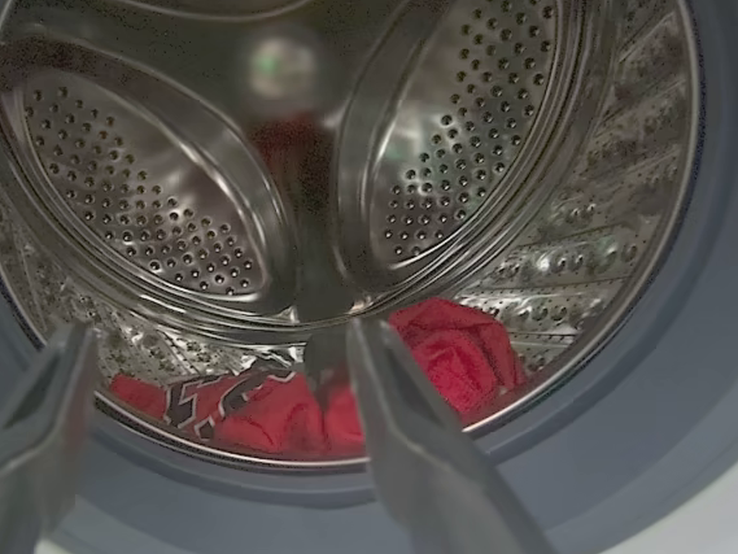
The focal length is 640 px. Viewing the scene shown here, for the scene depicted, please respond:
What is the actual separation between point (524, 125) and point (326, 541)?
457mm

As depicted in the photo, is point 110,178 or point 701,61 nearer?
point 701,61

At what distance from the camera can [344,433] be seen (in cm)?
39.3

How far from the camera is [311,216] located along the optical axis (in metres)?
0.622

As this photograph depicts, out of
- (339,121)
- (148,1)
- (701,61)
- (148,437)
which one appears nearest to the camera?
(701,61)

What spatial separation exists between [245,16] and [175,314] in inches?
11.62

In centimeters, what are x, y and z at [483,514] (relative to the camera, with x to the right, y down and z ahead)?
(1.2, 2.5, 7.1)

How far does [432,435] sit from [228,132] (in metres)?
0.513

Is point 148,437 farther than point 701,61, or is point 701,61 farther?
point 148,437

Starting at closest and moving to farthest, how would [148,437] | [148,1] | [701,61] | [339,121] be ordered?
[701,61]
[148,437]
[148,1]
[339,121]

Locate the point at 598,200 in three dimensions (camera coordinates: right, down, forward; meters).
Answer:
(0.181, -0.061, 0.563)

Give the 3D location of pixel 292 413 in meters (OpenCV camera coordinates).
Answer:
(-0.047, 0.084, 0.390)

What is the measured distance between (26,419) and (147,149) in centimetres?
52.1

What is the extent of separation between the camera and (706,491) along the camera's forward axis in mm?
292

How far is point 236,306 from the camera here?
0.657 m

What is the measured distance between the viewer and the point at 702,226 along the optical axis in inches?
11.29

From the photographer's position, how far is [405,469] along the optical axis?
82 mm

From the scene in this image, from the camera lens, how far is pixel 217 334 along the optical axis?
25.05 inches

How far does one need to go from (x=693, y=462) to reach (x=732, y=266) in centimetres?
7.7

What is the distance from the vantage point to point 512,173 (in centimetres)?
65.2

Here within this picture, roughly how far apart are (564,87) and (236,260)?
0.339 metres

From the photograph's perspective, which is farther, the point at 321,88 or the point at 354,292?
the point at 354,292

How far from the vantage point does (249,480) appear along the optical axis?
0.340 metres
